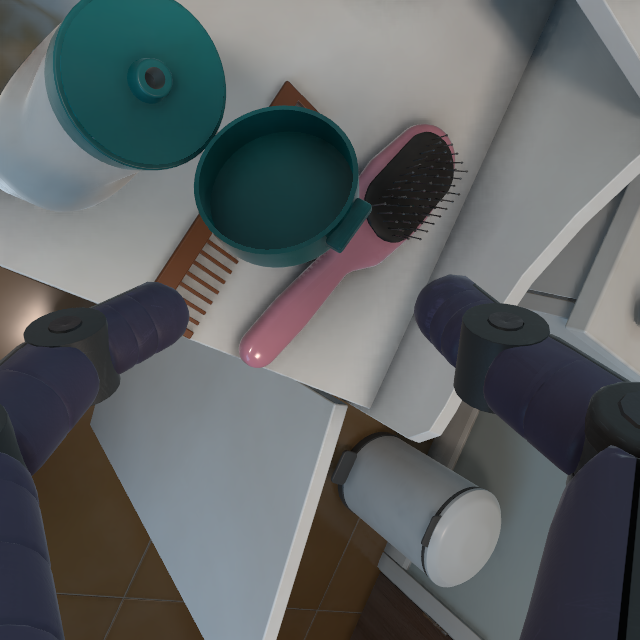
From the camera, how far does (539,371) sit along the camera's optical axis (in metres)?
0.099

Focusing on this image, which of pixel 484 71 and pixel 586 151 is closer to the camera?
pixel 586 151

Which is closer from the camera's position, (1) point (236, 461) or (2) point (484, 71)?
(2) point (484, 71)

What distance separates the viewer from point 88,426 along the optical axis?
3.653 feet

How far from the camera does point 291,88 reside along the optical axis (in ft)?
1.164

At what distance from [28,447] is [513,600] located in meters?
1.542

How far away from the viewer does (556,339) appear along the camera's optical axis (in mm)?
107

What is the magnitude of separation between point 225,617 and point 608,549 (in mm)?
558

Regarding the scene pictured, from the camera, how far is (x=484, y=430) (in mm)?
1603

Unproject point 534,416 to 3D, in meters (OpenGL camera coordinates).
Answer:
(0.038, -0.017, -0.097)

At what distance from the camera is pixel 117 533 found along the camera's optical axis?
1.200 m

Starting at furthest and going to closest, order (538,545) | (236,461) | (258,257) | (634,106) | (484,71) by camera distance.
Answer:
(538,545), (236,461), (484,71), (634,106), (258,257)

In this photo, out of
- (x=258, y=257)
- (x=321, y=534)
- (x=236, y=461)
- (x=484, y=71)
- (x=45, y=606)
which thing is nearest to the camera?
(x=45, y=606)

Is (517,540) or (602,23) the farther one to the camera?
(517,540)

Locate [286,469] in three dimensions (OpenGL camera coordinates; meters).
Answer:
(-0.031, -0.138, -0.506)

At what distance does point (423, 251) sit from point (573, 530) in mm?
398

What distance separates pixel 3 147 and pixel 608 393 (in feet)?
0.538

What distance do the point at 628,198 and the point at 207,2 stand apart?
394mm

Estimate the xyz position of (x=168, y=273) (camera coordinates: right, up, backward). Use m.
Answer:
(-0.094, 0.029, -0.338)

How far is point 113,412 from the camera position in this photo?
940 mm

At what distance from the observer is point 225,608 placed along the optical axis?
0.542 metres

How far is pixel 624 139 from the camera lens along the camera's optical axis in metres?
0.376

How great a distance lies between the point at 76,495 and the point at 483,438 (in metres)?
1.085
